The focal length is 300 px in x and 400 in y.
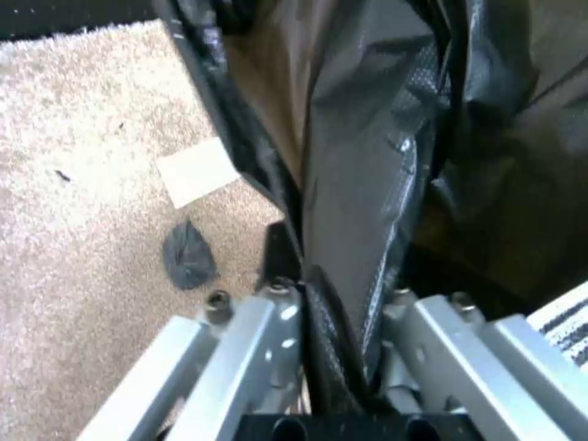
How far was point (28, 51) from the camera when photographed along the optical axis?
0.312 meters

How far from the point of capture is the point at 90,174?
0.997 ft

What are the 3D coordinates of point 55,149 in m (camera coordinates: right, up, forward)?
(-0.241, 0.055, 0.298)

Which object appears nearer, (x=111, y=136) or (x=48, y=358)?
(x=48, y=358)

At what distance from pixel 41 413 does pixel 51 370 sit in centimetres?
2.5

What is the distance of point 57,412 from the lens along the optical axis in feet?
0.807

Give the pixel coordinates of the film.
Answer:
[361, 203]

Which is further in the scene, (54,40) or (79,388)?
(54,40)

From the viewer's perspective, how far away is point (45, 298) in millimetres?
263

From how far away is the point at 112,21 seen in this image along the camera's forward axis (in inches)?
13.88

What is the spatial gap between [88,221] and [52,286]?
53 mm

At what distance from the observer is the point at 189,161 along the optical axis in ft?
1.140

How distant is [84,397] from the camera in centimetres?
25.5

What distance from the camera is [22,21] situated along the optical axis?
0.313m

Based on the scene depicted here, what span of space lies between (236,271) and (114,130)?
0.581ft

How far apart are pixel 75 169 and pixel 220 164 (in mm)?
147

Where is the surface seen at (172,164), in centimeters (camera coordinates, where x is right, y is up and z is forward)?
(-13.8, 4.9, 33.8)

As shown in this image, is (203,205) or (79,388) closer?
(79,388)
